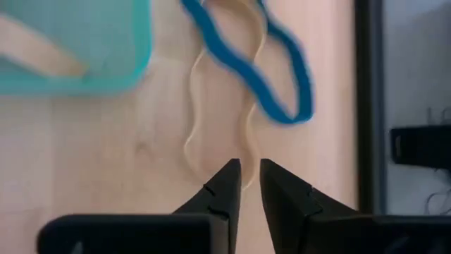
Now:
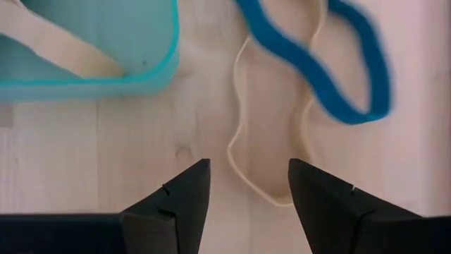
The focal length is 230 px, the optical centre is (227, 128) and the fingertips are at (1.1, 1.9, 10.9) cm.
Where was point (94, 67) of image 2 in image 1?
[61, 67]
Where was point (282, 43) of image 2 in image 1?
[233, 56]
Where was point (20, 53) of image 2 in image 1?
out of view
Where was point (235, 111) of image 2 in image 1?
[190, 112]
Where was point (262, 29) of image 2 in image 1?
[216, 43]
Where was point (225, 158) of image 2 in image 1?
[181, 155]
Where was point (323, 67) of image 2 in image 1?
[264, 78]
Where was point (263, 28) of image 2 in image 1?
[217, 42]
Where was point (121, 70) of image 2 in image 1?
[86, 71]
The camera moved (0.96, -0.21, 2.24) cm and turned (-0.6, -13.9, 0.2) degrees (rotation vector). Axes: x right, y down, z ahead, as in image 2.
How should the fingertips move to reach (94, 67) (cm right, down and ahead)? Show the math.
Same point in image 1: (61, 67)
Lens distortion: small
With the camera's turn undone = (61, 67) rotated by (0.6, 13.9, -0.2) degrees = (134, 73)
Parallax in x = 134 - 94 = 40 px
Pixels from centre = 134 - 227 = -93 px
Depth = (focal length × move right - pixels from centre × move ahead) / parallax = (230 × 0.96 - (-93) × 2.24) / 40 = (220.8 - (-208.32)) / 40 = 429.12 / 40 = 10.7 cm
Right of the camera = (x - centre x) × depth / focal length = (94 - 227) × 10.7 / 230 = -6.2 cm
Down from the camera = (y - centre y) × depth / focal length = (67 - 128) × 10.7 / 230 = -2.8 cm
Offset = (right, down, depth) - fingertips = (-6.2, -2.8, 10.7) - (1.1, 1.9, 10.9) = (-7.3, -4.7, -0.2) cm
Between the fingers? no
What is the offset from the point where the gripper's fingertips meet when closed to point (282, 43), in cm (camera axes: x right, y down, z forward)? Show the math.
Same point in image 1: (233, 56)
Lens distortion: small
With the camera's turn undone = (233, 56) rotated by (0.6, 13.9, -0.2) degrees = (290, 51)
Parallax in x = 290 - 282 = 8 px, too small to triangulate
Estimated depth ≈ 13.5 cm
Right of the camera = (x - centre x) × depth / focal length = (282 - 227) × 13.5 / 230 = 3.2 cm
Down from the camera = (y - centre y) × depth / focal length = (43 - 128) × 13.5 / 230 = -5.0 cm
Offset = (right, down, depth) - fingertips = (3.2, -5.0, 13.5) - (1.1, 1.9, 10.9) = (2.1, -6.9, 2.6) cm
Between the fingers? no
